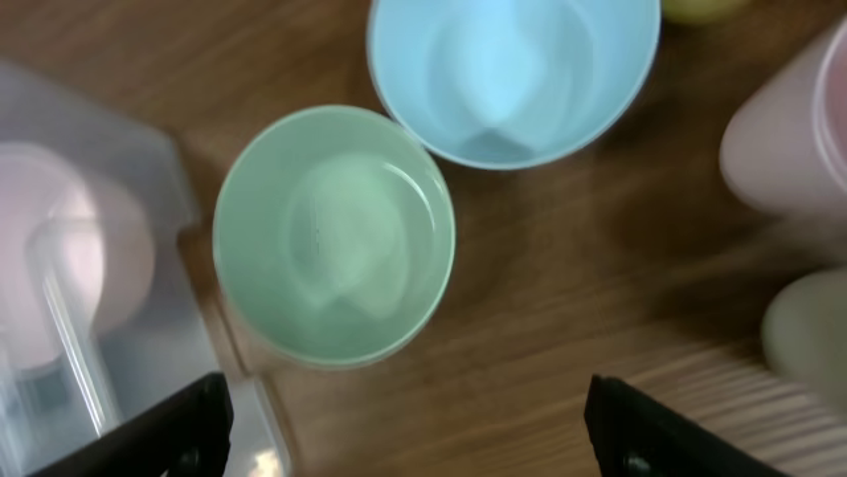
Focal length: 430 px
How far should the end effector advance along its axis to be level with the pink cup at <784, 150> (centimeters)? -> About 7.7 cm.
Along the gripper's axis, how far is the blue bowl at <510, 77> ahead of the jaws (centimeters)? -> Approx. 17.0 cm.
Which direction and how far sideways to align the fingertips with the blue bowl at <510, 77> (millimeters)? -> Looks like 47 mm right.
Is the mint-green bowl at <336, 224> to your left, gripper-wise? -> yes
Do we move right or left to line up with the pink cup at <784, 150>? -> The pink cup at <784, 150>? right.
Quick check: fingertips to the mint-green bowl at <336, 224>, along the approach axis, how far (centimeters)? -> Approximately 15.3 cm.
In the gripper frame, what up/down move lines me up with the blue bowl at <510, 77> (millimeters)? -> Shift 54 mm up.
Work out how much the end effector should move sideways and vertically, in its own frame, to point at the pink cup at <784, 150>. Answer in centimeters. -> It's 12.7 cm right and 3.7 cm up in the gripper's frame.
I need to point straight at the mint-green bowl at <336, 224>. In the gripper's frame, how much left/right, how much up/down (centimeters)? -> Move 4.8 cm left and 2.4 cm down.
